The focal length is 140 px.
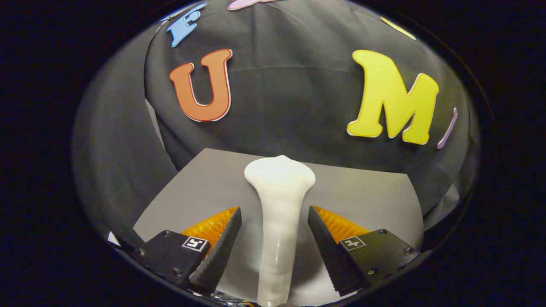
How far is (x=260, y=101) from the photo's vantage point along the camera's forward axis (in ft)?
1.209

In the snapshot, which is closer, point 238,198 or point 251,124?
point 238,198

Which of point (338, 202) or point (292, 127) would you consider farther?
point (292, 127)

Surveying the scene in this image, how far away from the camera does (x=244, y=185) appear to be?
24.1 centimetres

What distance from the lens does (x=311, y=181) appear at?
0.230 m

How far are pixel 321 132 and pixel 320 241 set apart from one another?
34.7 cm

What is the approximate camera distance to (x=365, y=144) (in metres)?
0.362

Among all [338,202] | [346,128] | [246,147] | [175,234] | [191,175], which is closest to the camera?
[175,234]

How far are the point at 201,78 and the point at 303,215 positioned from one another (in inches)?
20.19

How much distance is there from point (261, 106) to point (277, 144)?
0.497 ft

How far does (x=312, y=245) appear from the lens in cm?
14.4

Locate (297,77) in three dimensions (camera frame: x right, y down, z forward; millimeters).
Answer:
(54, -241, 299)

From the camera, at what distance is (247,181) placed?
0.248 metres

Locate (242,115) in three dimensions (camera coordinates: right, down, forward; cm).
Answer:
(-10.5, -15.8, 41.1)

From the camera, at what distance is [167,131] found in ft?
1.661

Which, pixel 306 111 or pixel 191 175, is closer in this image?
pixel 191 175

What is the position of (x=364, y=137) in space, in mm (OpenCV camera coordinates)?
(258, -73, 350)

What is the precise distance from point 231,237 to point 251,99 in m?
0.388

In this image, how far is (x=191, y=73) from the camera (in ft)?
1.046

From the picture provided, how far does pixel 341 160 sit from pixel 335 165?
0.093 ft

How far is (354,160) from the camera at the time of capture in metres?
0.413

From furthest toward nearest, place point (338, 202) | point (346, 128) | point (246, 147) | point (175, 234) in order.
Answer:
point (246, 147) > point (346, 128) > point (338, 202) > point (175, 234)

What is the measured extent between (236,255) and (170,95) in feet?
2.047
